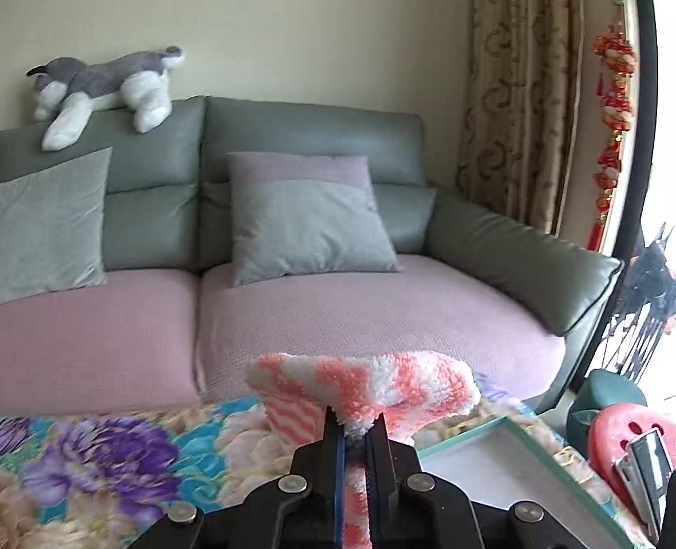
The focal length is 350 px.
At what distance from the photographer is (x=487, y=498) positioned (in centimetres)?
27.3

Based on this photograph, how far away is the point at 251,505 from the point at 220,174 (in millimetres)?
1008

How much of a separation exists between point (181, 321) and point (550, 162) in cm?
115.6

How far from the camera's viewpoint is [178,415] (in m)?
0.370

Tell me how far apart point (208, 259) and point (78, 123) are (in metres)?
0.598

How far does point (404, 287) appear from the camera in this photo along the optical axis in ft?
2.532

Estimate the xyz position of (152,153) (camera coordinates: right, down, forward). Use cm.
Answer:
(-52.5, -36.4, 86.8)

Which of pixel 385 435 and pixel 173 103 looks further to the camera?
pixel 173 103

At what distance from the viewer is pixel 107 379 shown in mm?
410

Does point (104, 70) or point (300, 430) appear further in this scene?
point (104, 70)

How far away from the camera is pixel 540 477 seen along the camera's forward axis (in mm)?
281

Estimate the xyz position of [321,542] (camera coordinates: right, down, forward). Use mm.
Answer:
(-4, 55, 57)

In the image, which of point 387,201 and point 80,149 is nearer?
point 80,149

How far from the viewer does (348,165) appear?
3.154 ft

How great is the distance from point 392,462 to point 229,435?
32.6cm

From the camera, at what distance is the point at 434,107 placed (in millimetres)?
1410

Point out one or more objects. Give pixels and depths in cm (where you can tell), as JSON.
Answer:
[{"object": "floral tablecloth", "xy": [35, 481]}, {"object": "fluffy pink-and-white striped sock", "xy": [362, 383]}, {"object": "sofa", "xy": [292, 304], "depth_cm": 66.7}]

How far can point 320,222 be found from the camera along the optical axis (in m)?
0.819
